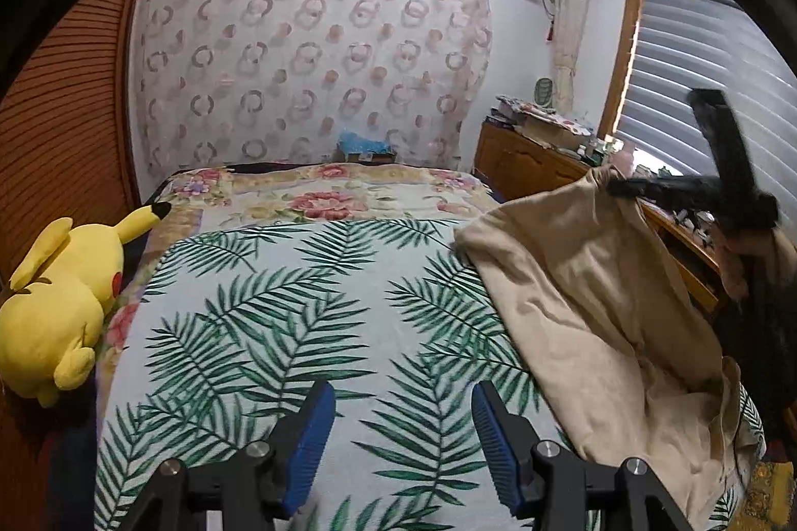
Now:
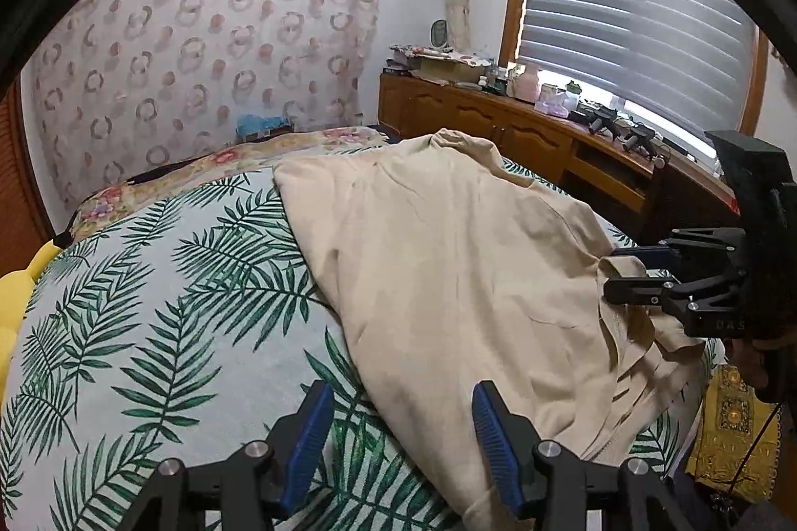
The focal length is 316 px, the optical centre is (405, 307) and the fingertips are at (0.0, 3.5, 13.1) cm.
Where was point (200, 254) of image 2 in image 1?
[424, 308]
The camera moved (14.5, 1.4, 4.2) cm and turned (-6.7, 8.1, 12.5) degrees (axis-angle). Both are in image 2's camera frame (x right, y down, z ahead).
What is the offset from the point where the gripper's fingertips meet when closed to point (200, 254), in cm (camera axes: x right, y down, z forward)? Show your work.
In image 1: (424, 308)
Lens distortion: too large to triangulate
Estimated depth ≈ 21.8 cm
Right of the camera ≈ -17.0 cm
Down from the camera ≈ -4.3 cm
From the fingertips = (right, down, depth) − fingertips = (-17.0, -4.3, 21.8) − (0.0, 3.5, 13.1) = (-17.0, -7.8, 8.7) cm
Between the fingers? no
